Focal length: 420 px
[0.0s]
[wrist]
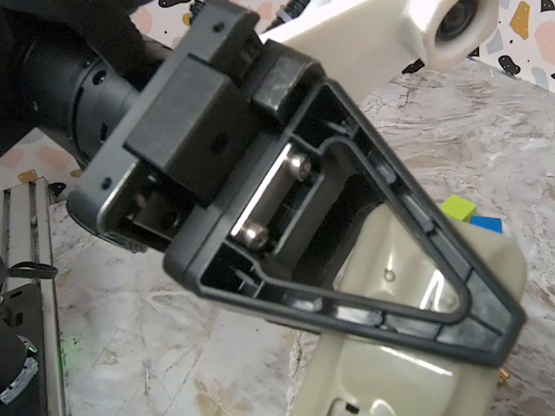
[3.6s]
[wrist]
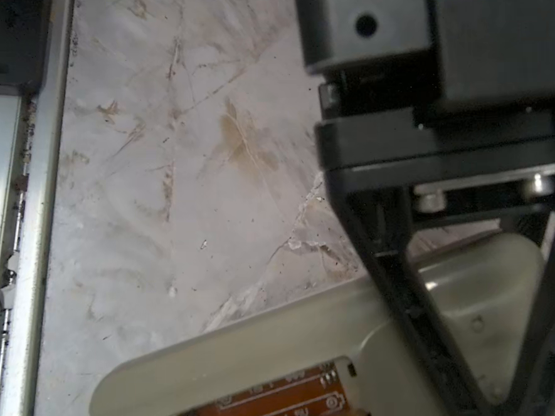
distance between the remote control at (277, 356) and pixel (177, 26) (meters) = 0.267
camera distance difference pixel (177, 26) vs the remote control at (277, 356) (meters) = 0.206
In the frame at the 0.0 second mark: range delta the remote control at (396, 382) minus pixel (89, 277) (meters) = -0.380
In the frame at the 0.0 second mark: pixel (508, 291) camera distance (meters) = 0.094
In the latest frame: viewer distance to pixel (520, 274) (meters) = 0.097
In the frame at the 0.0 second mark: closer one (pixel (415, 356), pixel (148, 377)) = pixel (415, 356)
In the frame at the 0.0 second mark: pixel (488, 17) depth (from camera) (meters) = 0.143
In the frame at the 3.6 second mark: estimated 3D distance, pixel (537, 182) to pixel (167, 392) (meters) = 0.102
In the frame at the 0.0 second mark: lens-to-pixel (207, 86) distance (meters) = 0.107
